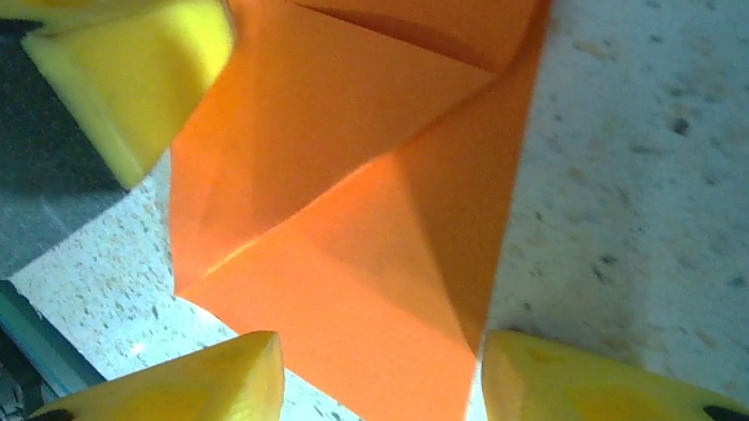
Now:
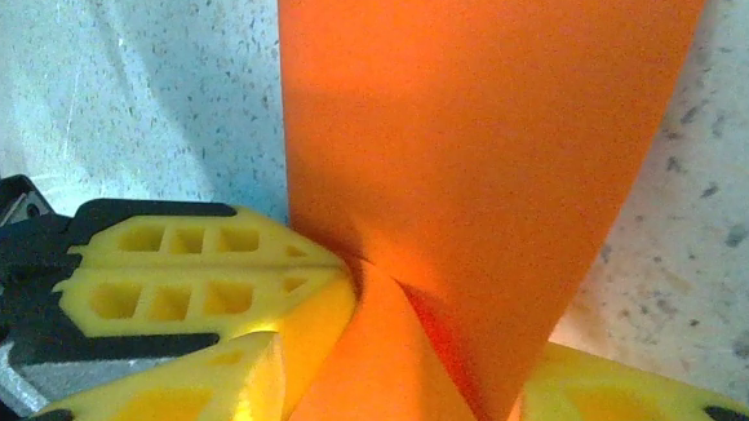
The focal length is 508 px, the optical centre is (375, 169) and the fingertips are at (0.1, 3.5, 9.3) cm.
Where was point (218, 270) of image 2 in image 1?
out of view
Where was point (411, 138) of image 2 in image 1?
out of view
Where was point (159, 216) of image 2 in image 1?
out of view
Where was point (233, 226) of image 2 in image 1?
out of view
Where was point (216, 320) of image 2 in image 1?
[40, 11]
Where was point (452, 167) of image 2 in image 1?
out of view
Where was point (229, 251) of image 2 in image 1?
out of view
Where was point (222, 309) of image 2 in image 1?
[49, 2]
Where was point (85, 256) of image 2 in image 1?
out of view
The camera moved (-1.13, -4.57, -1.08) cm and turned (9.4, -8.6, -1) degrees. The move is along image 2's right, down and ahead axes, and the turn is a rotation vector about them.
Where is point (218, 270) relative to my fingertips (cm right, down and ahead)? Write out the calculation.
Same point in image 1: out of view, so can't triangulate
Depth ~ 11.7 cm
Right of the camera = (x - centre x) * depth / focal length = (218 - 375) * 11.7 / 508 = -3.6 cm
Down from the camera = (y - centre y) * depth / focal length = (270 - 169) * 11.7 / 508 = 2.3 cm
Offset = (right, down, depth) - fingertips = (-3.6, 2.3, 11.7) - (0.1, 3.5, 9.3) = (-3.7, -1.2, 2.4) cm
Is that point where the fingertips would close? no
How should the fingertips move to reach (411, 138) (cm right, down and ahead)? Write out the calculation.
Same point in image 1: out of view, so can't triangulate
Depth ~ 11.2 cm
Right of the camera = (x - centre x) * depth / focal length = (411 - 375) * 11.2 / 508 = 0.8 cm
Down from the camera = (y - centre y) * depth / focal length = (138 - 169) * 11.2 / 508 = -0.7 cm
Offset = (right, down, depth) - fingertips = (0.8, -0.7, 11.2) - (0.1, 3.5, 9.3) = (0.7, -4.2, 1.9) cm
Is that point where the fingertips would close? no
